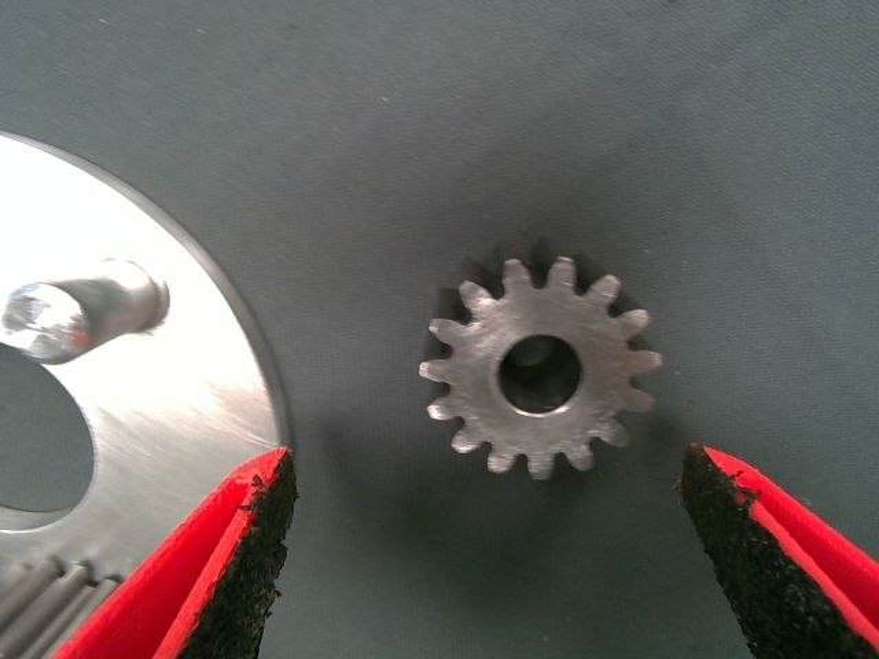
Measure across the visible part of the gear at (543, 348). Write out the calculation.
Actual size ~ 3.7 cm
Endpoints: (523, 453), (562, 258)
Size in the image = sqrt((562 - 523)**2 + (453 - 258)**2) = 199 px
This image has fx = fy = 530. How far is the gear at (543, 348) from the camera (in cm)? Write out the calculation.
Distance = focal length * actual size / size in the image = 530 * 3.7 / 199 = 9.9 cm
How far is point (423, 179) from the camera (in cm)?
10.9
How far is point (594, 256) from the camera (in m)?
0.112
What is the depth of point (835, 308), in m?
0.114
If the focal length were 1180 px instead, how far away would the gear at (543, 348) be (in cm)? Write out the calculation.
Distance = focal length * actual size / size in the image = 1180 * 3.7 / 199 = 21.9 cm
